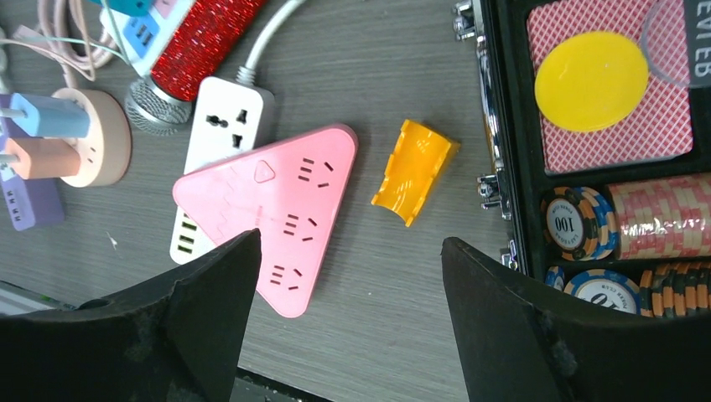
Question: If this image is rotated 90 degrees clockwise, would the white power strip at 233,119 end up below or above the gripper?
Answer: above

Question: Scanning upward from the bottom edge of the image, which of the white power strip at 233,119 or the pink triangular power strip at 272,190 do you hit first?
Answer: the pink triangular power strip

Question: Suppose you tipped the photo onto its side so its top edge faced right. Which of the pink triangular power strip at 272,190 or the white power strip at 233,119 would sit nearer the left edge?
Answer: the pink triangular power strip

Question: Do you disagree or agree: the gripper isn't to the left of the white power strip at 233,119 in the wrist camera image.
Answer: agree

